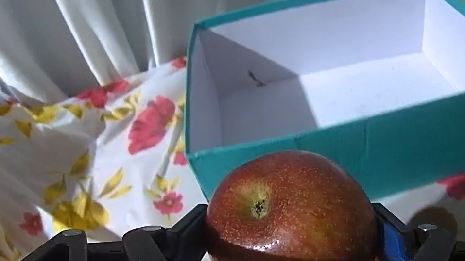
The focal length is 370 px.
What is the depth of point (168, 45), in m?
0.51
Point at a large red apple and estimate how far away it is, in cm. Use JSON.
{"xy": [290, 223], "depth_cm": 10.6}
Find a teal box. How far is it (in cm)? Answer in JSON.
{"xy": [390, 81], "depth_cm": 43.2}
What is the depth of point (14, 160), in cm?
34.1
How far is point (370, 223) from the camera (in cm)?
11.4
